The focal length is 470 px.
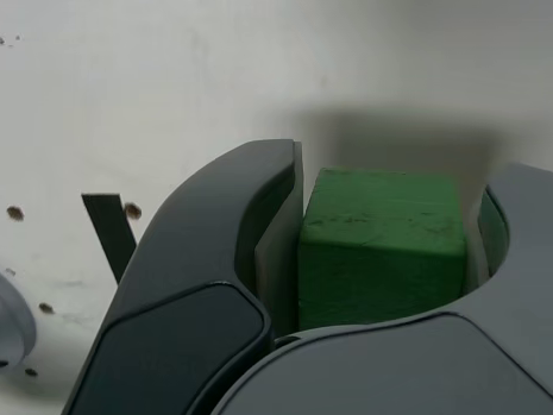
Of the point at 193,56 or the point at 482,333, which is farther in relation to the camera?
the point at 193,56

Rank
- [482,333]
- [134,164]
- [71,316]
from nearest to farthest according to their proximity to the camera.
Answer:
[482,333]
[134,164]
[71,316]

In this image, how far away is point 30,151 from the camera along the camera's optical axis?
20.7 cm

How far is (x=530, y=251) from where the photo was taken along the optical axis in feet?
0.240

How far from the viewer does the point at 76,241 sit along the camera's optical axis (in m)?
0.234

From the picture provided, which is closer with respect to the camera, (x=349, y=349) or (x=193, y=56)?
(x=349, y=349)

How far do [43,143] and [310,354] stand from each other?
182 mm

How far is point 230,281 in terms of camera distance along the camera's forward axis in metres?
0.077

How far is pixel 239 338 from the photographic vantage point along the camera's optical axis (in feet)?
0.223

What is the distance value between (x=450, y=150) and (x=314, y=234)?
0.284ft

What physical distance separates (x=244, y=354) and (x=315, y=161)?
0.124 meters

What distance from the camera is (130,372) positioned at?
0.214 feet

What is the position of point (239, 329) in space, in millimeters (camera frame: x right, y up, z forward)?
(-5, -18, 69)

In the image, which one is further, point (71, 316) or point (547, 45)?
point (71, 316)

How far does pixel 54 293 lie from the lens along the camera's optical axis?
260 millimetres

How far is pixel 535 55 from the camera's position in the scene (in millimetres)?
145

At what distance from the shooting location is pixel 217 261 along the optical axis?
81 millimetres

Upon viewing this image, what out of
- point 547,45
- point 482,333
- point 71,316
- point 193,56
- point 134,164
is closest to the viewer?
point 482,333

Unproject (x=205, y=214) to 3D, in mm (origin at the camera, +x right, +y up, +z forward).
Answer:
(-14, -1, 91)

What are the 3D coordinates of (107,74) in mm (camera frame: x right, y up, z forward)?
(-65, 51, 178)

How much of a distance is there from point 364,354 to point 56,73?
17.1cm

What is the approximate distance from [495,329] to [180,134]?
0.150 m

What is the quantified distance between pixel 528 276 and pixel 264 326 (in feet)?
0.133
